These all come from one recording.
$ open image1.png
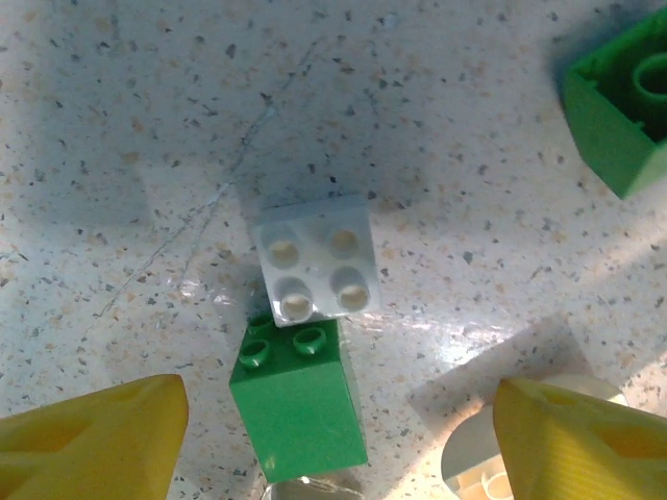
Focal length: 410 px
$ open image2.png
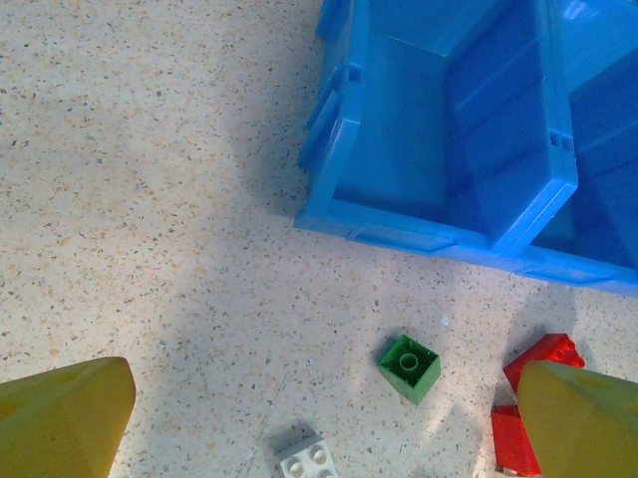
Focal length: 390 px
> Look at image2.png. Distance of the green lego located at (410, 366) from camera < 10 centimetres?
no
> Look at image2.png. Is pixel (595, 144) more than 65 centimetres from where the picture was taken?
no
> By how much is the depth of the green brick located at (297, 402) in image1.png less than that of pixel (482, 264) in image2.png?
19.4 centimetres
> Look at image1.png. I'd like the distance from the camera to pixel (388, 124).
~11.8 centimetres
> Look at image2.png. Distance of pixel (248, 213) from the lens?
~29.2 centimetres
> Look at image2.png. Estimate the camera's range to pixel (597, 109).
~40.9 centimetres
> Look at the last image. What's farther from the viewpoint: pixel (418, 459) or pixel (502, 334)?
pixel (502, 334)
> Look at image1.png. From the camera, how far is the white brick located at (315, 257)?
~11.0 centimetres
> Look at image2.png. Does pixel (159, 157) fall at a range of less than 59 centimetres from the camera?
yes
